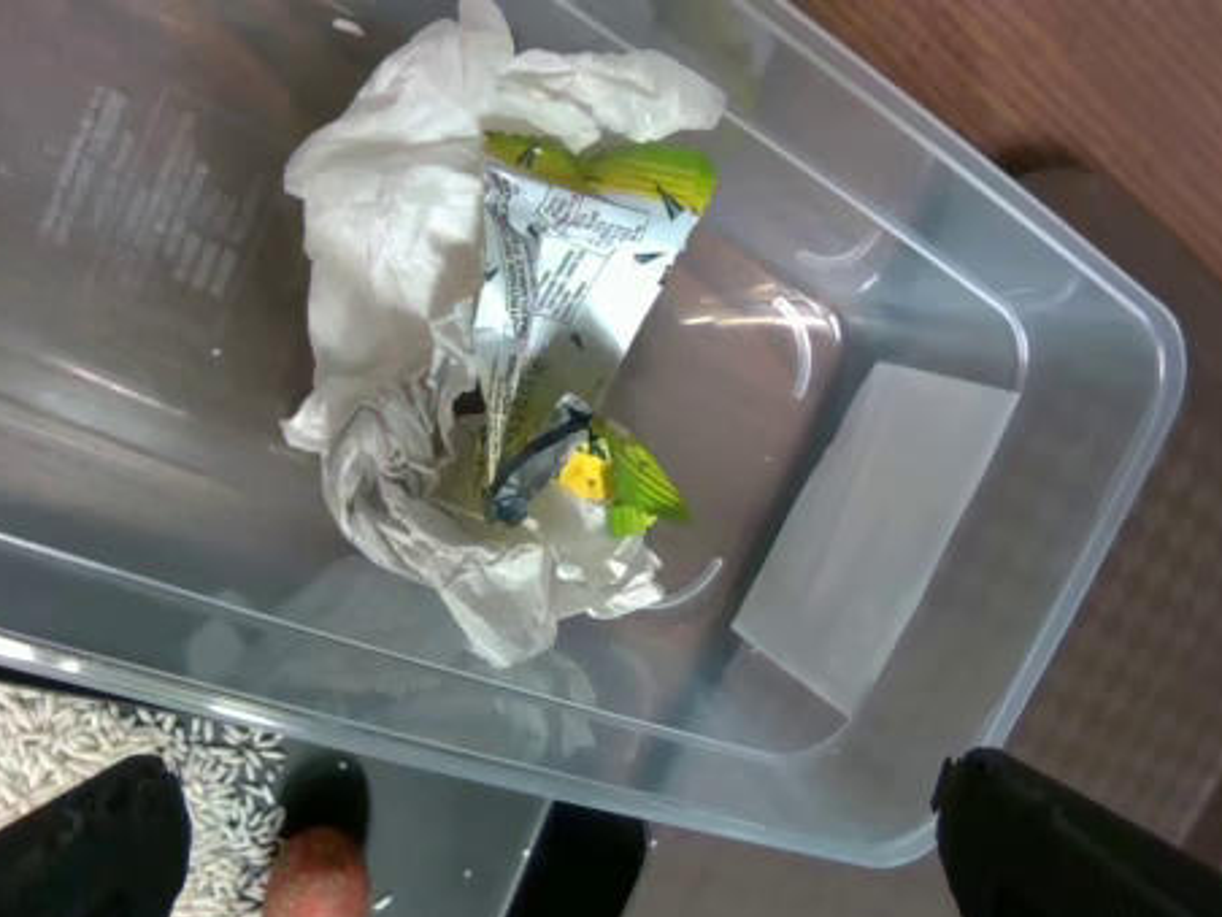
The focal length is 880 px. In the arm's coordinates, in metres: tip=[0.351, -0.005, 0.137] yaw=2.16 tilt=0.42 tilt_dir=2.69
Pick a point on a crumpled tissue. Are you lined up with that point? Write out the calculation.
Crumpled tissue: pixel (412, 298)
Spot straight below the gripper: (385, 543)
Offset right in the image ≈ 0.009 m
Offset up in the image ≈ 0.049 m
Image right, in the arm's axes = (cos(yaw), sin(yaw)) = (cos(2.16), sin(2.16)) = (-0.556, 0.831)
Image up, in the arm's axes = (-sin(yaw), cos(yaw)) = (-0.831, -0.556)
Move = offset right × image right + offset up × image up = 0.009 × (-0.556, 0.831) + 0.049 × (-0.831, -0.556) = (-0.046, -0.020) m
New position = tip + move = (0.351, -0.005) + (-0.046, -0.020) = (0.305, -0.025) m
Distance to move = √((-0.046)² + (-0.020)²) = 0.050 m
Lined up (within 0.02 m)? 0.050 ≥ 0.02, so no
